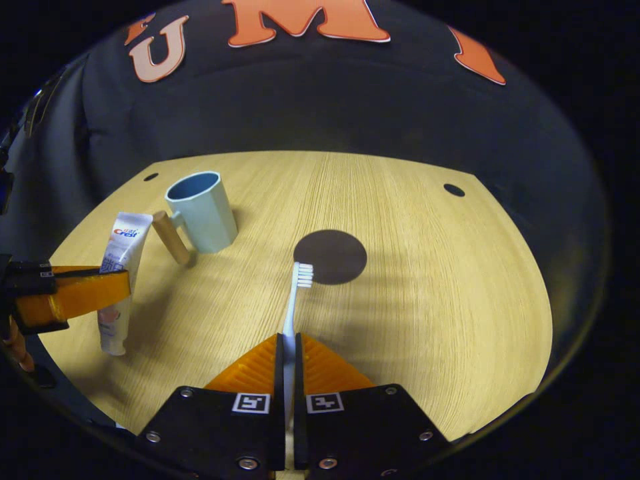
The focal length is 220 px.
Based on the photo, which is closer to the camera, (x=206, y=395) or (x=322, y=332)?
(x=206, y=395)

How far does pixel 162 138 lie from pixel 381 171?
0.642 m

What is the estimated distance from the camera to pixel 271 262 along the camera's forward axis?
0.243 meters

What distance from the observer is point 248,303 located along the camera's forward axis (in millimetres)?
201

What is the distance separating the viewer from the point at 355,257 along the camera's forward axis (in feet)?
0.823

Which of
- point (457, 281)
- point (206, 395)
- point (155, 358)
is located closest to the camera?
point (206, 395)

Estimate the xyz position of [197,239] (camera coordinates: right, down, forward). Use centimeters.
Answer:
(-15.0, -0.1, 23.3)

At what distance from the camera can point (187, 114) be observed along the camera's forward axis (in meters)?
0.436

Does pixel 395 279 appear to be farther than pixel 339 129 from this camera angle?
No

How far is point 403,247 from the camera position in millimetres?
268

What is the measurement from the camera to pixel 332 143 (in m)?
0.509

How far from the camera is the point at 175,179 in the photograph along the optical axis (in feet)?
1.410

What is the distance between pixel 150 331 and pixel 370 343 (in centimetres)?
23.3

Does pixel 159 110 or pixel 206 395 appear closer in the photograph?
pixel 206 395

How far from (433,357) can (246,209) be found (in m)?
0.338

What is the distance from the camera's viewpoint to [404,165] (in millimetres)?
470

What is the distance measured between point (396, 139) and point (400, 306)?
1.518 feet

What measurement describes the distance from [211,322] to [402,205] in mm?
333

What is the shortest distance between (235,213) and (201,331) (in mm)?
209

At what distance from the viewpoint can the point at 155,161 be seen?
1.648 feet

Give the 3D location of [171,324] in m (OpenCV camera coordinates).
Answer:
(-0.156, 0.103, 0.171)

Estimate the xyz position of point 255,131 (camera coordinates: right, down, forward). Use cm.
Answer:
(-16.4, -33.8, 49.5)

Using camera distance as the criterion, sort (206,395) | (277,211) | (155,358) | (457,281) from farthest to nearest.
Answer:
1. (277,211)
2. (457,281)
3. (155,358)
4. (206,395)
